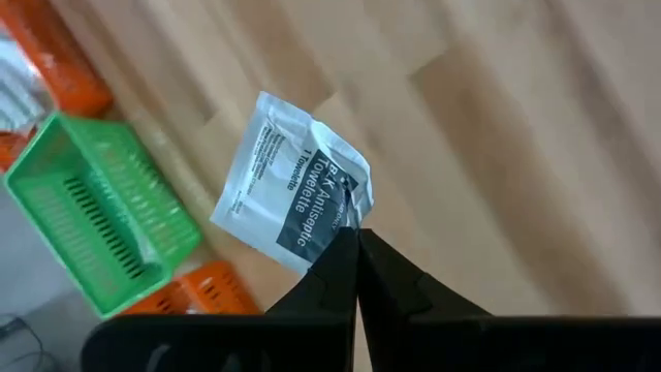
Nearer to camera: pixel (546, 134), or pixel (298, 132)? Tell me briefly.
Pixel (298, 132) is in front.
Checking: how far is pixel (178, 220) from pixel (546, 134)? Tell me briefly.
About 279 mm.
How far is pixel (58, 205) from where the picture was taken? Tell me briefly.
Its depth is about 305 mm.
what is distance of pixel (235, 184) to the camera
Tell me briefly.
I'd say 114 mm.
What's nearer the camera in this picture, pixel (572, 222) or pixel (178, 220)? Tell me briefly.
I'd say pixel (572, 222).
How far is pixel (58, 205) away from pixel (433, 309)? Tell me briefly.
366 mm
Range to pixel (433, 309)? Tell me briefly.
Pixel (433, 309) sits about 59 mm away.
